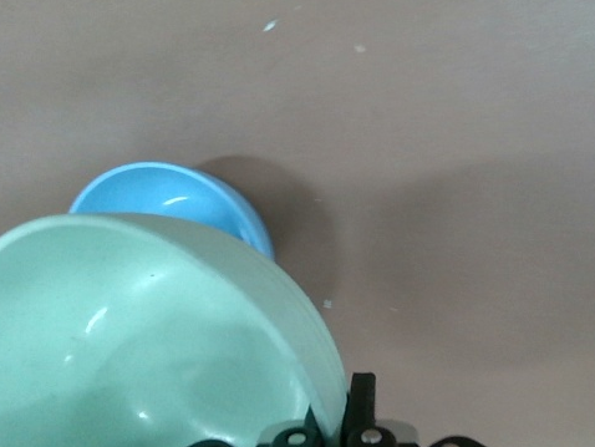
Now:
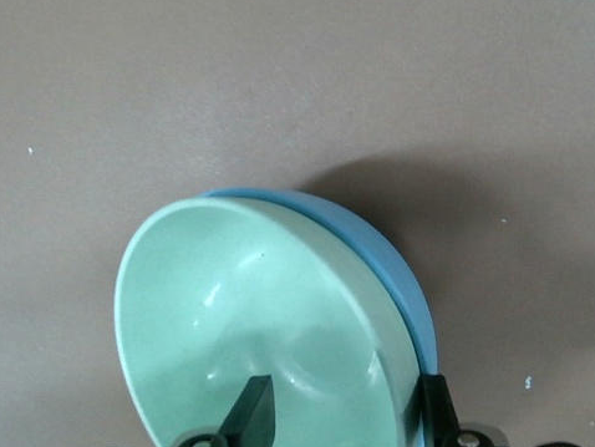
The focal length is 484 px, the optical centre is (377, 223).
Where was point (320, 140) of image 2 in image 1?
[206, 137]
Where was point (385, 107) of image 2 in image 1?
[250, 122]
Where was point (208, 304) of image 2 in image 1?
moved
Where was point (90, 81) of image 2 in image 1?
[31, 71]
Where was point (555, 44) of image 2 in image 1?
[351, 100]
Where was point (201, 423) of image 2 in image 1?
hidden
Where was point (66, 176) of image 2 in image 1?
out of view
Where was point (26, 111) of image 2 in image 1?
out of view
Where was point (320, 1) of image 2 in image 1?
[214, 50]
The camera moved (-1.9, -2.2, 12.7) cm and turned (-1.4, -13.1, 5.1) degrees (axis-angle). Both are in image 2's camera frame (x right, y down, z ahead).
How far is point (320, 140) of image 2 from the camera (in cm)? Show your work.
In image 1: (206, 137)
Lens distortion: small
Corrected for the turn = (206, 137) rotated by (1.4, 13.1, -5.1) degrees = (315, 140)
Shift in x = 315 - 320 = -5 px, too small to triangulate
Estimated depth ≈ 21.1 cm
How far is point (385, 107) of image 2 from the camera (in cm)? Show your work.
In image 1: (250, 122)
Lens distortion: small
Corrected for the turn = (250, 122) rotated by (1.4, 13.1, -5.1) degrees = (354, 120)
Shift in x = 354 - 385 = -31 px
Pixels from centre = 354 - 377 = -23 px
Depth = (focal length × move right - pixels from centre × move ahead) / shift = (484 × (-1.9) - (-23) × 12.7) / (-31) = (-919.6 - (-292.1)) / (-31) = -627.5 / (-31) = 20.2 cm
